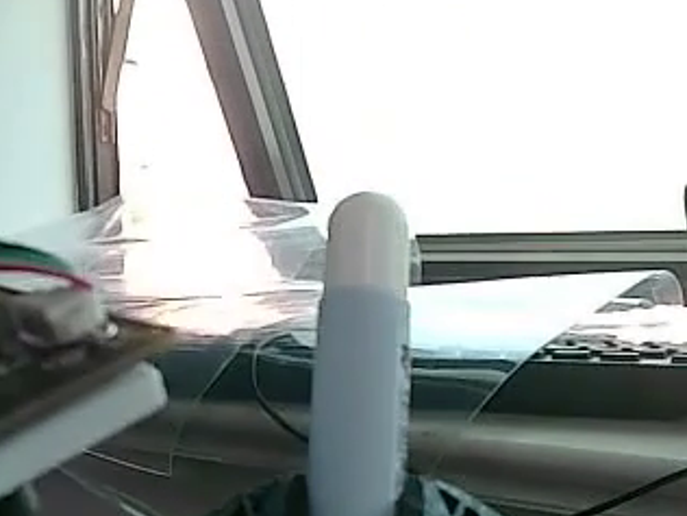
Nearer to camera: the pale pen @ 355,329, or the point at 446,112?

The pale pen @ 355,329

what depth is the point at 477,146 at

835mm

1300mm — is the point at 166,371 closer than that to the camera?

Yes

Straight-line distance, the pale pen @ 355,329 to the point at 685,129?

651mm

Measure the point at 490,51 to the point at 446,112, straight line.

64mm

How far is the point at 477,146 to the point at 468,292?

318mm

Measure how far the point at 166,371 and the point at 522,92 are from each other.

425mm

